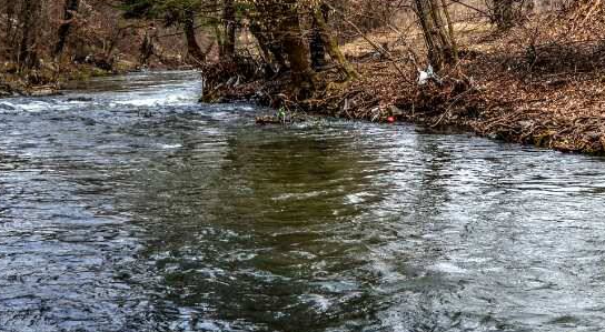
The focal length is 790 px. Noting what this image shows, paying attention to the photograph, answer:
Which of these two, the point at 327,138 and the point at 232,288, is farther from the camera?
the point at 327,138

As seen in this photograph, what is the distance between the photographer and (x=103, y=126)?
15929mm

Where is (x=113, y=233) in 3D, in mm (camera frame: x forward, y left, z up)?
(7373, 1781, -649)

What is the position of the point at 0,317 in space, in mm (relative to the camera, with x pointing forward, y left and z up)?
(5150, 2030, -1032)

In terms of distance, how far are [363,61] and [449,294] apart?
56.5 ft

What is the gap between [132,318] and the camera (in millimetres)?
5274

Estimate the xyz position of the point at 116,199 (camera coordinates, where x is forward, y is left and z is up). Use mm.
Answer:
(8885, 2123, -389)

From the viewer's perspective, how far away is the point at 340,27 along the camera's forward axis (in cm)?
2247

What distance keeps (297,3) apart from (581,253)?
11.7m

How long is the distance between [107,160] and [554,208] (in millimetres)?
6181

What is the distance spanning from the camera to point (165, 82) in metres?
30.5

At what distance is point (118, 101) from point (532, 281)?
55.1 ft

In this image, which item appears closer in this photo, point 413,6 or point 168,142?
point 168,142

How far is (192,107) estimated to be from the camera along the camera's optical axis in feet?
66.3

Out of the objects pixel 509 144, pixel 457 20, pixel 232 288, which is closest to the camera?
pixel 232 288

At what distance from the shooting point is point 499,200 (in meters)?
9.08

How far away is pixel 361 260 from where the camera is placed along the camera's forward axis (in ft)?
22.0

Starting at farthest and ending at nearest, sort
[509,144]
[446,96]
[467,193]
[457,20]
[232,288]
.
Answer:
1. [457,20]
2. [446,96]
3. [509,144]
4. [467,193]
5. [232,288]

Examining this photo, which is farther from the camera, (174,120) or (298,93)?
(298,93)

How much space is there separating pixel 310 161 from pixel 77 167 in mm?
3371

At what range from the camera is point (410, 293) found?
594 cm

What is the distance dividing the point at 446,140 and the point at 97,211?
7.38m

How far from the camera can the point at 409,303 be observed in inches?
226
